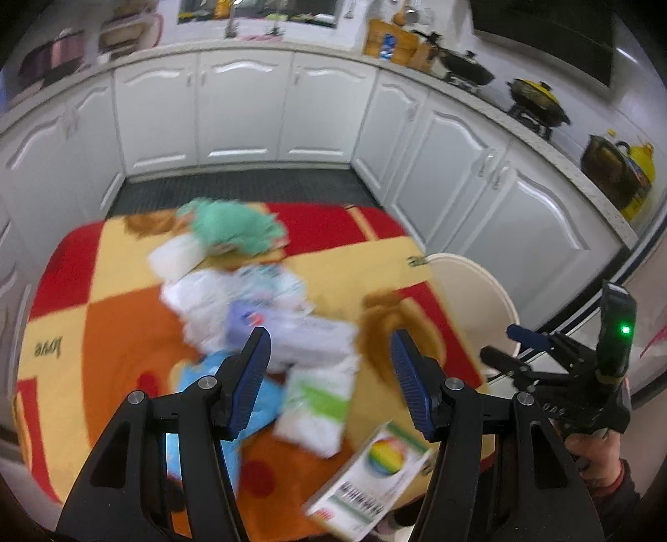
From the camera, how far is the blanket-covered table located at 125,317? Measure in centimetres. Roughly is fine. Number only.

21

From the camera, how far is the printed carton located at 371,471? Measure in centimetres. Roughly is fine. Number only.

15

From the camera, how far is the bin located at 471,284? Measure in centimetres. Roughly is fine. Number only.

52

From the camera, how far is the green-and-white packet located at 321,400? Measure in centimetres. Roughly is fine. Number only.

19

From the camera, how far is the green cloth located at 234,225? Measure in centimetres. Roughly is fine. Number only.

26

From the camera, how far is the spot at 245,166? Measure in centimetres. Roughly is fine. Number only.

132

